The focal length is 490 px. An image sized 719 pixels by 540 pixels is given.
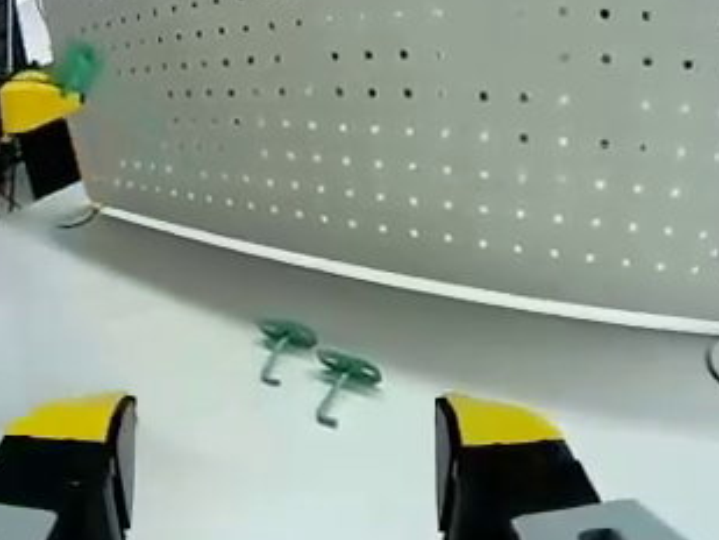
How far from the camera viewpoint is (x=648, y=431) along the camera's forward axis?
23.8 centimetres

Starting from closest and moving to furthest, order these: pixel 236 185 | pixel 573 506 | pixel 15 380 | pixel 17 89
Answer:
pixel 573 506
pixel 17 89
pixel 15 380
pixel 236 185

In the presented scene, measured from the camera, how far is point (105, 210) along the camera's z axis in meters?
0.57

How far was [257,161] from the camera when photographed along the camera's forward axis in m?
0.40

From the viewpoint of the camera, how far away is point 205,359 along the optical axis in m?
0.33

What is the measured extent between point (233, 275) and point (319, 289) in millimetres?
82

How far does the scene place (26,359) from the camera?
0.32 metres

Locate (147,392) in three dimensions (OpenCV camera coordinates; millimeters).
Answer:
(-136, 87, 300)

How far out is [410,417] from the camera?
27.9 cm

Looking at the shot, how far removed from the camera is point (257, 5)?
318 mm

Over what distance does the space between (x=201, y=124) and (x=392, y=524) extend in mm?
353

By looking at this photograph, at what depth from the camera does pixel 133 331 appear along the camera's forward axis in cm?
35.8

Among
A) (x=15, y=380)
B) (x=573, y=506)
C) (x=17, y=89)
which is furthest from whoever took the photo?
(x=15, y=380)

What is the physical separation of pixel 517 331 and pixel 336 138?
7.51 inches

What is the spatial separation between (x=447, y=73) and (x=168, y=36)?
0.25 metres

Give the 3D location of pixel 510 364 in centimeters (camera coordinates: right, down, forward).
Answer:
(9.8, 6.3, 30.6)

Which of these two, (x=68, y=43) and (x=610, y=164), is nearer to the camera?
(x=610, y=164)

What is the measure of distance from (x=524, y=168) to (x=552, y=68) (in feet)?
0.22

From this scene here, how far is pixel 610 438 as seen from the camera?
0.24m

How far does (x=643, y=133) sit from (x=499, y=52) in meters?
0.10

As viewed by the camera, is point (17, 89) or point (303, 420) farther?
point (303, 420)

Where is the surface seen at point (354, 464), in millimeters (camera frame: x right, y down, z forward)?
(1, 105, 252)

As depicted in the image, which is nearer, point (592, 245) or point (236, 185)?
point (592, 245)
